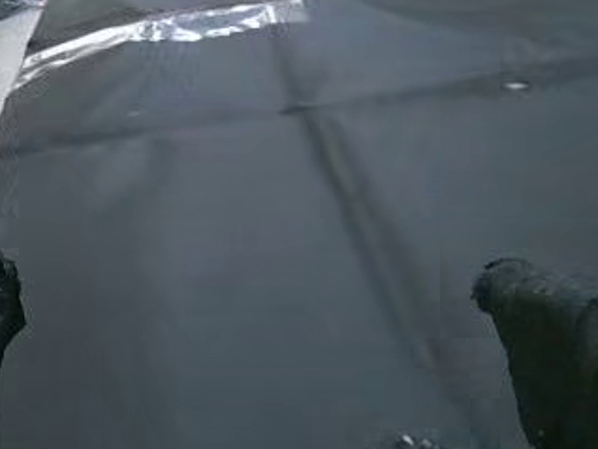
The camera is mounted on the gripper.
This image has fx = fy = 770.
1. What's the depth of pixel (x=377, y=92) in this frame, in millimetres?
~320 millimetres.
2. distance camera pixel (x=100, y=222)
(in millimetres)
~254 millimetres.
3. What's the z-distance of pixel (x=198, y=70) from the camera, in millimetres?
~363 millimetres.
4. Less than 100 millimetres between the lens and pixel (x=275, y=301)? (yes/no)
No.
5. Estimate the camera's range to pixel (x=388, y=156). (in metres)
~0.27 metres.
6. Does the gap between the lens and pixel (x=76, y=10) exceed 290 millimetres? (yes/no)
Yes.
